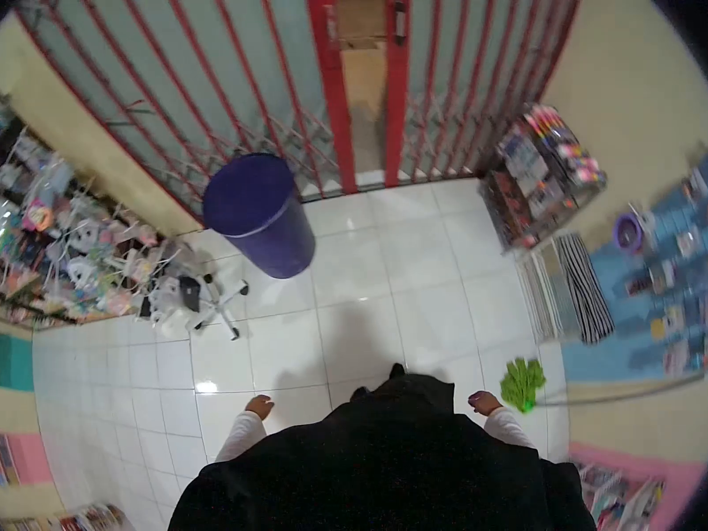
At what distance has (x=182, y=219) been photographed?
4.548 feet

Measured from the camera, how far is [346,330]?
133.4cm

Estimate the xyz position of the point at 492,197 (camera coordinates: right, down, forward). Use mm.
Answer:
(837, -410, 1448)

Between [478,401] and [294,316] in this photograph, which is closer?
[478,401]

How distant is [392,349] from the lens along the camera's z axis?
127.1 cm

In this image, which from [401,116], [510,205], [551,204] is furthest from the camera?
[510,205]

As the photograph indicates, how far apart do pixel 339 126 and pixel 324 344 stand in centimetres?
103.9

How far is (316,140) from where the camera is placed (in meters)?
1.224

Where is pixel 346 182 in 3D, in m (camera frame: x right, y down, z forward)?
(-0.036, -0.447, 1.426)

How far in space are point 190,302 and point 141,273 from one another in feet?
1.014

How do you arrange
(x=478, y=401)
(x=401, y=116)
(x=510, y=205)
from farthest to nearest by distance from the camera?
(x=510, y=205) → (x=401, y=116) → (x=478, y=401)

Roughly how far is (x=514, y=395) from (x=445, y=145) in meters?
1.385

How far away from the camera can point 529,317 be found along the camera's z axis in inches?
50.57

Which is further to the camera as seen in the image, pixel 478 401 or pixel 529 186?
pixel 529 186

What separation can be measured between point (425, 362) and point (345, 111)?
1.218 meters

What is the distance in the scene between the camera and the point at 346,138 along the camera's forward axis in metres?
1.185

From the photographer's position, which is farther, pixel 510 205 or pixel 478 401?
pixel 510 205

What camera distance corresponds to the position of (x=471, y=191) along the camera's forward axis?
1.523 meters

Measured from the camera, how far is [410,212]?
5.075 ft

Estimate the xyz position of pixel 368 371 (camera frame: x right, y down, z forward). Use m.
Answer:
(0.075, 0.507, 1.243)

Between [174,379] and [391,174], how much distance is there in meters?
1.757

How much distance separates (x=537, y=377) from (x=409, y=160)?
55.37 inches

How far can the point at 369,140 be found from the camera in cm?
207.7
